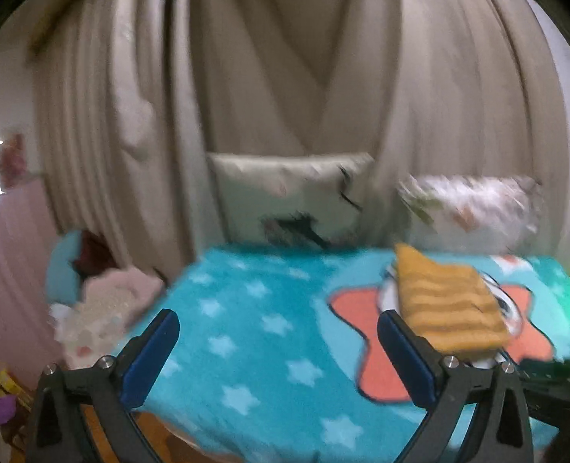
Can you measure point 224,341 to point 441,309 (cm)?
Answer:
Approximately 38.7 cm
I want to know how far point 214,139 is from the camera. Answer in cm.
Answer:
Approximately 60.6 cm
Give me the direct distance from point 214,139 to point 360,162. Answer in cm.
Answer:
Approximately 40.0 cm
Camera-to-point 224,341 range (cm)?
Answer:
Approximately 38.4 cm
